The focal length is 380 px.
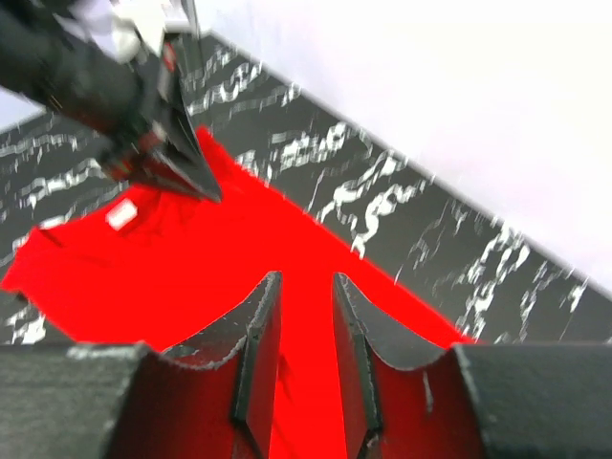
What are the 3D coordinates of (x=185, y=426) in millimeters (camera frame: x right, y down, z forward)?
(-17, 26, 49)

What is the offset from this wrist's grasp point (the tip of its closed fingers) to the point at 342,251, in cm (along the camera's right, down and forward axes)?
(3.5, -0.2, 23.2)

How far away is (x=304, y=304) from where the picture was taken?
0.343 meters

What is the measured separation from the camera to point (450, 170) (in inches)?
17.00

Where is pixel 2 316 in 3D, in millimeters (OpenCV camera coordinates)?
(-261, 71, 315)

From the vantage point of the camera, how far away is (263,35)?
49.5 centimetres

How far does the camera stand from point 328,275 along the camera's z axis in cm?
36.2

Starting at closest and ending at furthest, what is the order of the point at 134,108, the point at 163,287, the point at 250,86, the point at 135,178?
the point at 134,108, the point at 135,178, the point at 163,287, the point at 250,86

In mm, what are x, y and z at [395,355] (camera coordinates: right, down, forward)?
(17, 23, 72)

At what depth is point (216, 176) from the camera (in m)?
0.409

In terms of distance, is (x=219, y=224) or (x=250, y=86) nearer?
(x=219, y=224)

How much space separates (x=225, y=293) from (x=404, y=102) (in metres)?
0.281

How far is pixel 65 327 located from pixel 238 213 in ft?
0.595

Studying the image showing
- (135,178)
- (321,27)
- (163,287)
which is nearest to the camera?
(135,178)

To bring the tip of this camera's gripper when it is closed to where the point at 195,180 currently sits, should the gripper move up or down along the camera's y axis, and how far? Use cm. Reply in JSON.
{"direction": "up", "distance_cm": 6.6}

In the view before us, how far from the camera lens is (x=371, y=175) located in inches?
17.40

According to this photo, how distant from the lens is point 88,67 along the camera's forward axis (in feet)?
0.821

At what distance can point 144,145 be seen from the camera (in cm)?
27.5

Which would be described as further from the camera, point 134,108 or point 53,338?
point 53,338

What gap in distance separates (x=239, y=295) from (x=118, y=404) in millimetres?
315

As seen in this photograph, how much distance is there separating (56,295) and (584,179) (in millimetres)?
482

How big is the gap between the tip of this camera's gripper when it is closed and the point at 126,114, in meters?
0.212

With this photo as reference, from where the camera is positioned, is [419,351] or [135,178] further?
[135,178]

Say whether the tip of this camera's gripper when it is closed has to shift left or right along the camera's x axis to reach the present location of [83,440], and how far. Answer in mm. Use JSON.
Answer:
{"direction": "left", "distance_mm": 16}

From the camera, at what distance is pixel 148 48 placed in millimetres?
310

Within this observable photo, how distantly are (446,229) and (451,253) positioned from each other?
0.030m

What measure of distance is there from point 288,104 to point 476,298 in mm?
327
